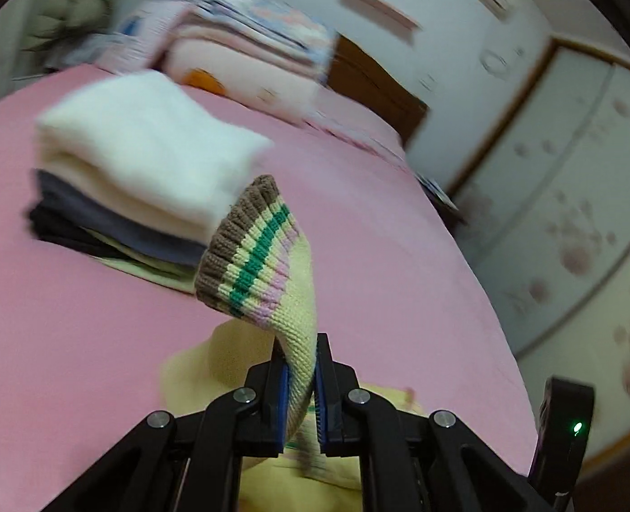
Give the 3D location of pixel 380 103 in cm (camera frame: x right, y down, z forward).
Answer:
(40.5, -92.1, 147.0)

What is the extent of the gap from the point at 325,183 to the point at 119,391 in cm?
64.9

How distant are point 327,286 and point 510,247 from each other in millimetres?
1516

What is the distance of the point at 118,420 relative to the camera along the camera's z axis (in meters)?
0.152

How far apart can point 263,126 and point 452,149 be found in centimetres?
155.6

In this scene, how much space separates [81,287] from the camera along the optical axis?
0.702 ft

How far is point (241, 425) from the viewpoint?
2.55 inches

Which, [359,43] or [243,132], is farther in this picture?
[359,43]

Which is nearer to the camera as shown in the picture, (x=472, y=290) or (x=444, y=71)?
(x=472, y=290)

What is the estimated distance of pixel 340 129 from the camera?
1.236m

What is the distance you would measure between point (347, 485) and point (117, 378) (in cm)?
23.5

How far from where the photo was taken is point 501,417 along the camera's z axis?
39.0 centimetres

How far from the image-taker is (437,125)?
1.658 m

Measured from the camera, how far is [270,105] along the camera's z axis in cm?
95.0

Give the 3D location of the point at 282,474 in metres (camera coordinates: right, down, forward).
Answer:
(-0.024, 0.185, 0.182)

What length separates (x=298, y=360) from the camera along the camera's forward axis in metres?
0.092

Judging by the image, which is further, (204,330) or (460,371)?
(460,371)

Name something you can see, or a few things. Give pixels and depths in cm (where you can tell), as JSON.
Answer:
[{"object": "ribbed cuff", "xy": [247, 246]}, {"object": "brown wooden headboard", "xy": [378, 93], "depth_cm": 143.3}]
